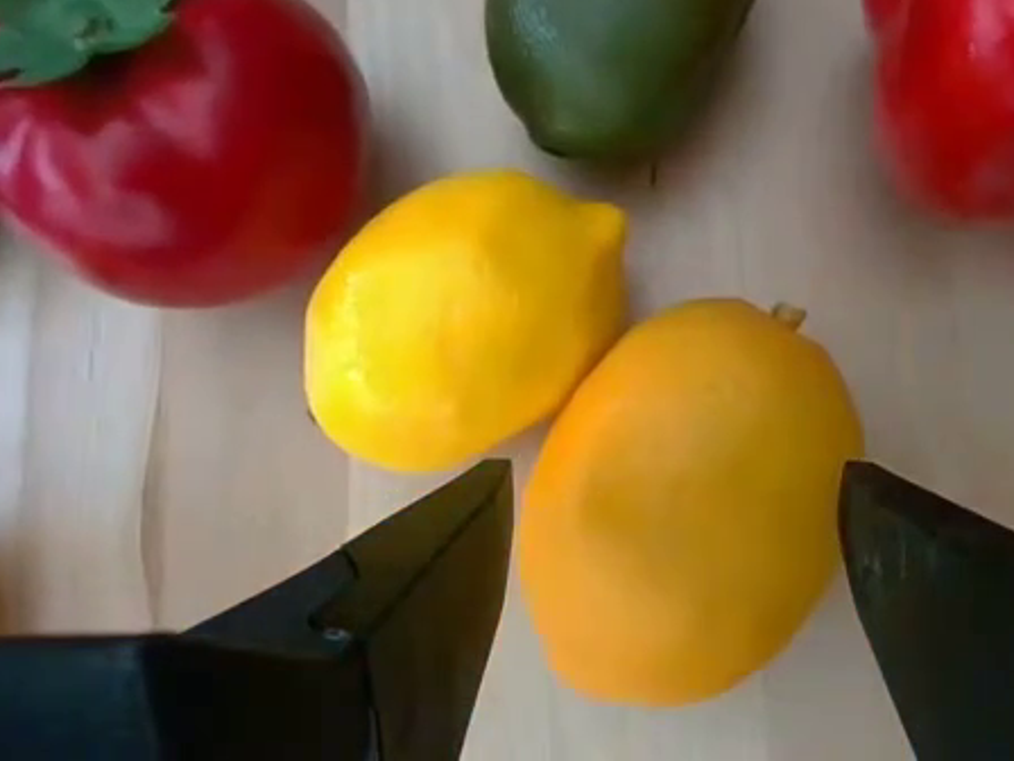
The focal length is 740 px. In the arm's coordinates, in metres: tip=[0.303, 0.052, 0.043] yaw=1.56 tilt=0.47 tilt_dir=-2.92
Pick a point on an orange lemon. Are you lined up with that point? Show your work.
Orange lemon: at (684, 497)
Going straight down, the gripper lands at: (686, 487)
Error right in the image ≈ 0.000 m
Error up in the image ≈ -0.002 m
Image right, in the arm's axes = (cos(yaw), sin(yaw)) = (cos(1.56), sin(1.56)) = (0.011, 1.000)
Image up, in the arm's axes = (-sin(yaw), cos(yaw)) = (-1.000, 0.011)
Move = error right × image right + error up × image up = 0.000 × (0.011, 1.000) + (-0.002) × (-1.000, 0.011) = (0.002, 0.000) m
New position = tip + move = (0.303, 0.052) + (0.002, 0.000) = (0.305, 0.052) m
Distance to move = √(0.002² + 0.000²) = 0.002 m
Lined up (within 0.02 m)? 0.002 < 0.02, so yes
